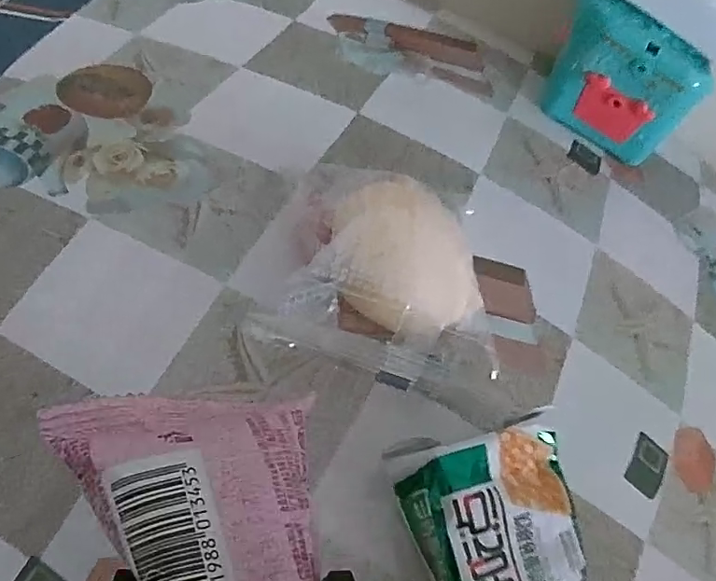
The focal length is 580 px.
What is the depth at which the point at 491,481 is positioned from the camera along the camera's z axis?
16.3cm

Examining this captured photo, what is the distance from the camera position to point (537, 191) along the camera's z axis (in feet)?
0.902

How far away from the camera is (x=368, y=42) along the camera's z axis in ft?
1.027

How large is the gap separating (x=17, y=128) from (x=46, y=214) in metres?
0.064

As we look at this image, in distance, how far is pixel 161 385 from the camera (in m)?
0.184

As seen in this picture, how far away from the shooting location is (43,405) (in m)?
0.171

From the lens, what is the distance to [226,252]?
0.217 meters

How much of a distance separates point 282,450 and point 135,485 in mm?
30

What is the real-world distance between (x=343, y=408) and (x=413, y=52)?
0.730ft

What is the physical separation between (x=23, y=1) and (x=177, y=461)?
35.0 centimetres

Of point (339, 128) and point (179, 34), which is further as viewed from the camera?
point (179, 34)

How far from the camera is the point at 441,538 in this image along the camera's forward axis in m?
0.155

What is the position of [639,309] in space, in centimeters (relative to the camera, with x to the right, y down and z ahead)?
(13.6, 0.1, 25.4)

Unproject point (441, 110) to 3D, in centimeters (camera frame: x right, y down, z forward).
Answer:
(4.6, -9.6, 29.2)

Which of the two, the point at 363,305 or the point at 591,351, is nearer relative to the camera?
the point at 363,305

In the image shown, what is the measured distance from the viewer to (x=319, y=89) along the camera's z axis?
28.1 cm

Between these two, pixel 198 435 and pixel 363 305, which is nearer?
pixel 198 435
